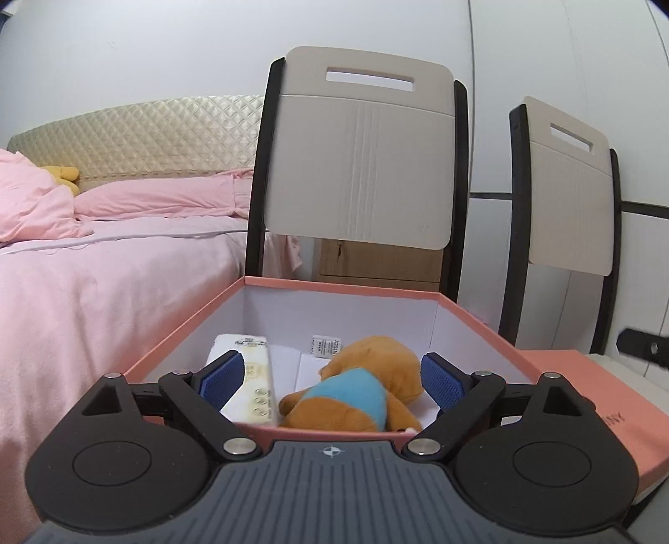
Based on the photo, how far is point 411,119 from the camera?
442 mm

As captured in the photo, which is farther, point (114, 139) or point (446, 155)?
point (114, 139)

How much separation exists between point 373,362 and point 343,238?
0.210 metres

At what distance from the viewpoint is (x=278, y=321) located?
453mm

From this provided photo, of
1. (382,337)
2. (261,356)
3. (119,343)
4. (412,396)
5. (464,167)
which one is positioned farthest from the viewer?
(464,167)

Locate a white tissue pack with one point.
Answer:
[251, 377]

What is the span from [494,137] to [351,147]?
3.234 feet

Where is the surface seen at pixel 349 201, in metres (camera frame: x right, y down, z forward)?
(0.026, -0.120, 0.459)

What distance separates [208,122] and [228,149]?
15.3 cm

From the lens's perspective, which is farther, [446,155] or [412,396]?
[446,155]

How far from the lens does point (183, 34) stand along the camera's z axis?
3.346ft

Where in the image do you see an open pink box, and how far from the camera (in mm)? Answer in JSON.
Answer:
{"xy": [188, 331], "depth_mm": 252}

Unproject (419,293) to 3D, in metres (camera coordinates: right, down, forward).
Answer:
(0.126, 0.017, 0.445)

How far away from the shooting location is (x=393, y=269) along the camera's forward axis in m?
0.924

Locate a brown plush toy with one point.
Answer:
(368, 381)

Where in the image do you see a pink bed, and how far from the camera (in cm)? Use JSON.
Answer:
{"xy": [104, 272], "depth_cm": 21.3}

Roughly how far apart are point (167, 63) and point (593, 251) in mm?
1715

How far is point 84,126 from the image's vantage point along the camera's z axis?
98.5 centimetres

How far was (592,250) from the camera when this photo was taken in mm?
484

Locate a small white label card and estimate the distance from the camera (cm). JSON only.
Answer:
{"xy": [324, 345], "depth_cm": 45.8}

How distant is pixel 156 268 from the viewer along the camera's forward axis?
0.272 metres

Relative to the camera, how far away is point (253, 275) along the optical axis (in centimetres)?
46.5
